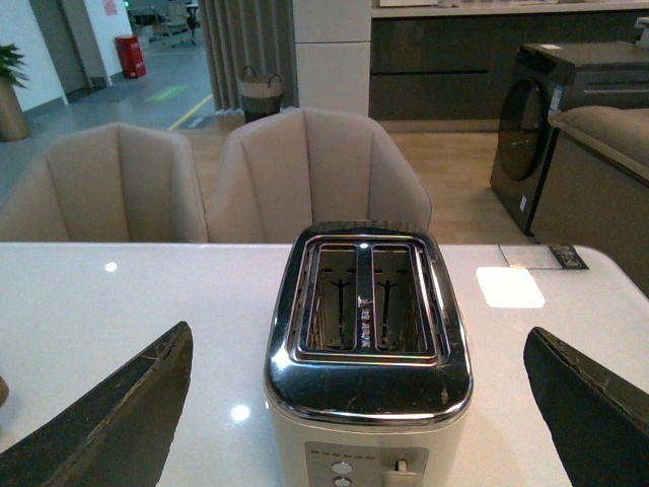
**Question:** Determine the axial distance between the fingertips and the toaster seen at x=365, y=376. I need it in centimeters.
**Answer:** 12.2 centimeters

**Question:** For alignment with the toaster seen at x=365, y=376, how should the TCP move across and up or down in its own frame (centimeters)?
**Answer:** right by 2.0 centimeters and down by 14.8 centimeters

